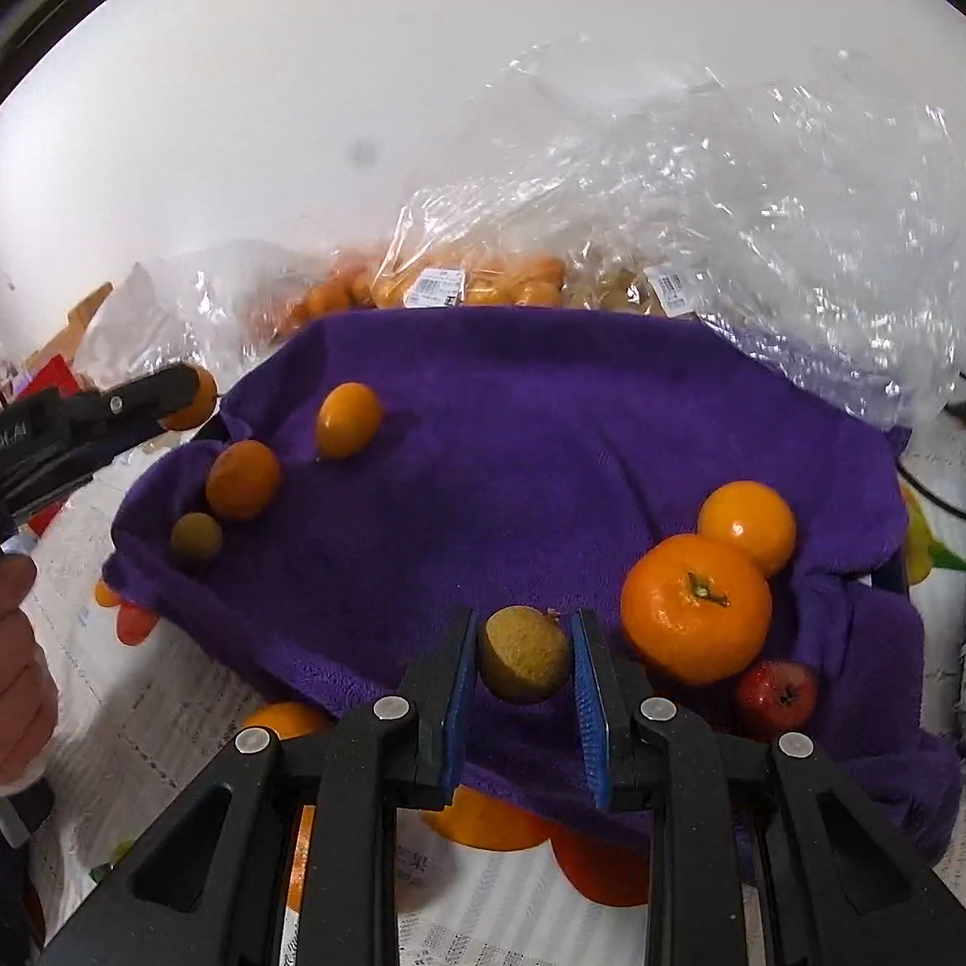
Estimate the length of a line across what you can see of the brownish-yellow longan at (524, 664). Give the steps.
True span ≈ 2.5 cm
Edge pixels: (524, 606), (524, 704)
Span in pixels = 704 − 606 = 98 px
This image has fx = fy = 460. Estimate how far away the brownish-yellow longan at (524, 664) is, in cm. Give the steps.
Distance = focal length × true span / span in pixels = 460 × 2.5 / 98 = 11.7 cm
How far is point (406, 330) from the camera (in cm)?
26.1
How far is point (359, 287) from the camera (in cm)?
36.3
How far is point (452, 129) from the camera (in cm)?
26.5
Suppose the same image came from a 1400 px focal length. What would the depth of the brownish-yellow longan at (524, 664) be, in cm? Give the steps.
Distance = focal length × true span / span in pixels = 1400 × 2.5 / 98 = 35.7 cm
